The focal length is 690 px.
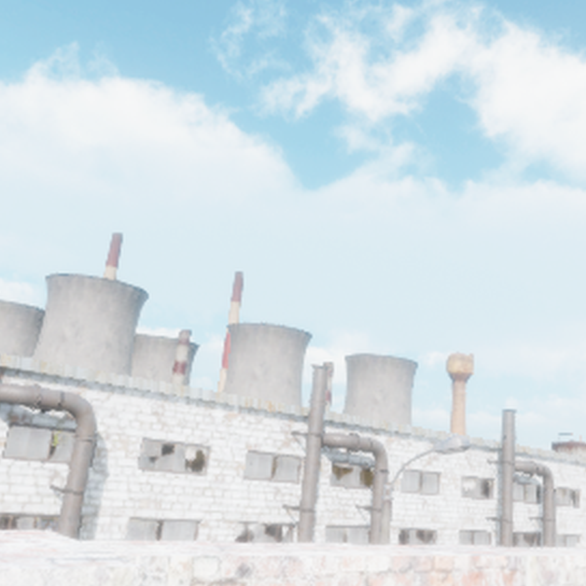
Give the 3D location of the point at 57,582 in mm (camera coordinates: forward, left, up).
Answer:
(1947, 647, -793)

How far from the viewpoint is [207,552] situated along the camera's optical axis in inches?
101

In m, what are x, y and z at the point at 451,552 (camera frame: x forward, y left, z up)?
(3.49, -0.78, -1.28)

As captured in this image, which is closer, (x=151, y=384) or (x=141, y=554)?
(x=141, y=554)

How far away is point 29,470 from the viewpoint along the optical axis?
21.2 meters

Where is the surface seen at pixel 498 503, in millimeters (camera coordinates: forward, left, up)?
(36742, -10702, -10927)

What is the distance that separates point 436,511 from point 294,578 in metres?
32.7

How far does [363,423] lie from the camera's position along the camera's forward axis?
99.8 ft

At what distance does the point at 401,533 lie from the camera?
5250cm

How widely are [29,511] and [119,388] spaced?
4.53 metres

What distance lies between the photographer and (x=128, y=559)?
2.30 meters

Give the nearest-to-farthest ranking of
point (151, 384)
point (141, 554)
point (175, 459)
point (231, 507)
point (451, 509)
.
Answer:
point (141, 554) < point (151, 384) < point (231, 507) < point (451, 509) < point (175, 459)

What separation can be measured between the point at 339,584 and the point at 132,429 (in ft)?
71.1

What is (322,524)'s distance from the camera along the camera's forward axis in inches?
1128

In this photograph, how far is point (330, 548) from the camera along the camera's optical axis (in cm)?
311

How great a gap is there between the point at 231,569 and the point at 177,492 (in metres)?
23.0

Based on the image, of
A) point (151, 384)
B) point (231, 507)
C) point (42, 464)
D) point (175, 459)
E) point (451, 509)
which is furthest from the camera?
point (175, 459)

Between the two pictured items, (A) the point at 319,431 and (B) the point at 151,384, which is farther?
(A) the point at 319,431

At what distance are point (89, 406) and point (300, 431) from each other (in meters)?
9.82

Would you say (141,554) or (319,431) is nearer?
(141,554)

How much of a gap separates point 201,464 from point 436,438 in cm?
1776

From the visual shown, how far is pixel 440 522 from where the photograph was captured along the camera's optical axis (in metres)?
33.5

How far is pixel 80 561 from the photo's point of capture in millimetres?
2094
